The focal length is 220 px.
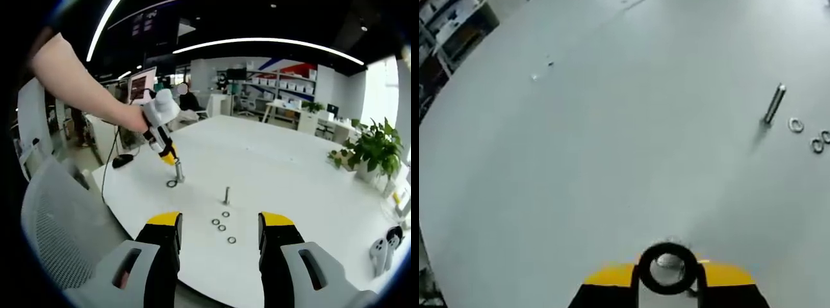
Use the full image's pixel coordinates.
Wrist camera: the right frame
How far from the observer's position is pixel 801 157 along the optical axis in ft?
0.59

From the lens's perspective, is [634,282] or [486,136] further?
[486,136]

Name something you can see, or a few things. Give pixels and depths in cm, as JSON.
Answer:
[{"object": "white table", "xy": [630, 90], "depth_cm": 28.3}, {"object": "washer", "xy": [667, 268], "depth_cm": 18.1}, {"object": "thinner stud", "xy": [774, 103], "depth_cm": 17.6}]

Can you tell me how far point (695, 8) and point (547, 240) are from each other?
0.45 metres

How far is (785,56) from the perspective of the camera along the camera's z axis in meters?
0.24

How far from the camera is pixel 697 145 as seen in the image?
0.735 feet

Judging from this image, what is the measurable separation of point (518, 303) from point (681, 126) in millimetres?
297

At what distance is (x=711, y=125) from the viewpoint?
229mm

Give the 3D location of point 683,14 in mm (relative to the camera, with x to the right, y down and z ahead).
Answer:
(95, -263, 341)

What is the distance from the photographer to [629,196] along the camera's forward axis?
0.730ft

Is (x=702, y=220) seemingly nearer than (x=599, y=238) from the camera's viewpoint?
Yes

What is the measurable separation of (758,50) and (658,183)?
250mm

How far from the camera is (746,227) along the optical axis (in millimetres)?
174

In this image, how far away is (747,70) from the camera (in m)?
0.25

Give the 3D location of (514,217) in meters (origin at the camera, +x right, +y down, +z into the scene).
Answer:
(-0.149, 0.078, 0.257)

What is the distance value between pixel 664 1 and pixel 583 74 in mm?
246

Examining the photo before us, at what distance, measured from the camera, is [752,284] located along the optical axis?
0.219 feet

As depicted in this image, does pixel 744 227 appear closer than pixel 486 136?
Yes
